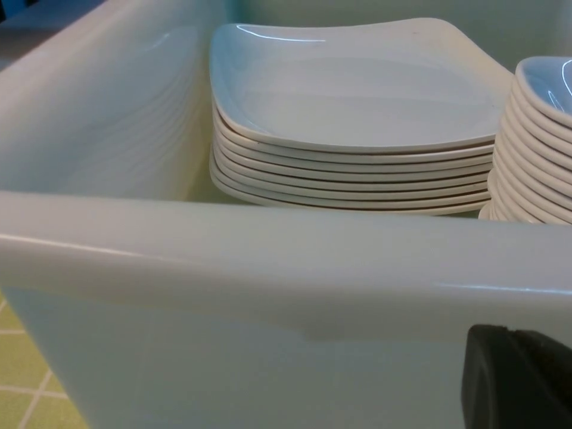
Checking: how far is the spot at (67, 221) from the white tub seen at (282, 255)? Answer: Roughly 53 millimetres
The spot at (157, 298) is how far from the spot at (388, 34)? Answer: Roughly 437 millimetres
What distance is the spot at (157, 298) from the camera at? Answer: Roughly 124 millimetres
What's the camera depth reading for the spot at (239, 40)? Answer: Roughly 467 millimetres
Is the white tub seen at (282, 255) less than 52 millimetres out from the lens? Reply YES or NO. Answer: NO
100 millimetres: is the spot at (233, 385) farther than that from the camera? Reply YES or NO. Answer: YES
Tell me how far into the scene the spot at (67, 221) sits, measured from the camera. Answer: Roughly 132 millimetres
